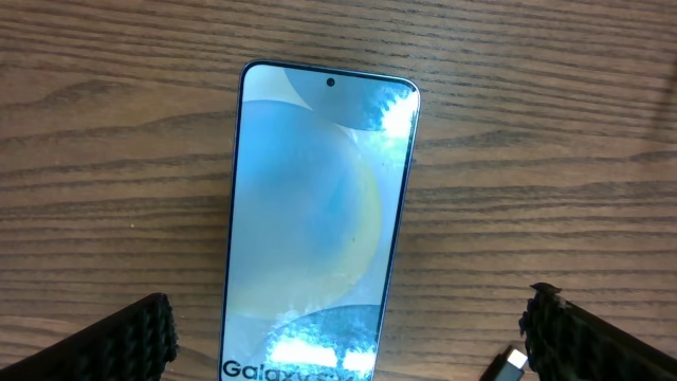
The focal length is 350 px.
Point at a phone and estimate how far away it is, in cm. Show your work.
Pixel: (325, 131)
Edges: (229, 218), (397, 234)
Size in pixels = sqrt((397 - 229)^2 + (234 - 218)^2) = 169 px
Physical size: about 7.4 cm
Distance = focal length * physical size / size in pixels = 350 * 7.4 / 169 = 15.3 cm
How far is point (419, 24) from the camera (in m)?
0.144
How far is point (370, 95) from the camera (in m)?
0.141
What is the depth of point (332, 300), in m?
0.158
